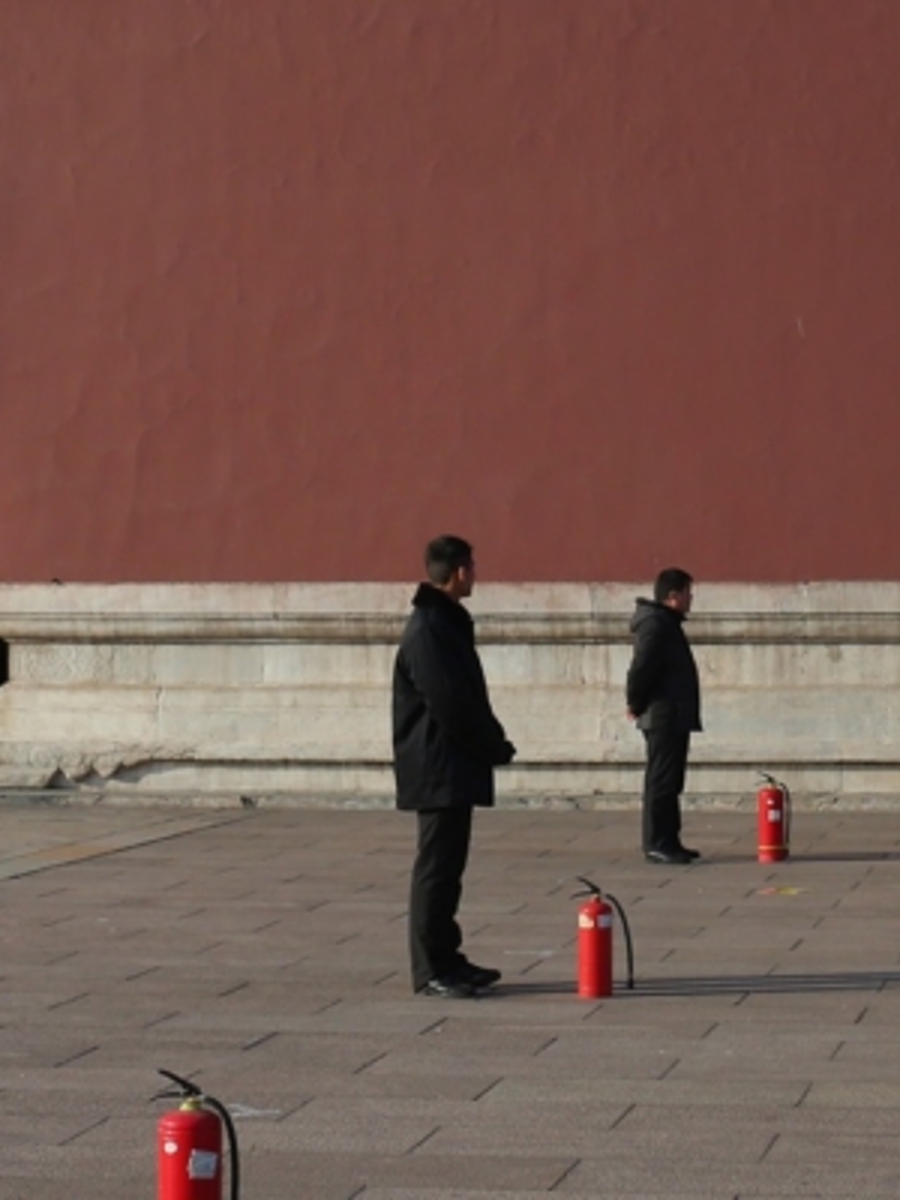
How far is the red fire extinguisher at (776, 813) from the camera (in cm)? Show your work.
Opposite edges: (770, 774), (770, 863)
Real size: about 35.0 cm
Apparent size = 863 - 774 = 89 px
Focal length: about 3000 px
Distance from the camera = focal length * real size / apparent size = 3000 * 35.0 / 89 = 1179.8 cm
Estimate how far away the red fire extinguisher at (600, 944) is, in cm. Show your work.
Opposite edges: (588, 878), (591, 998)
Real size: about 33.7 cm
Apparent size = sqrt((591 - 588)^2 + (998 - 878)^2) = 120 px
Distance from the camera = focal length * real size / apparent size = 3000 * 33.7 / 120 = 842.5 cm
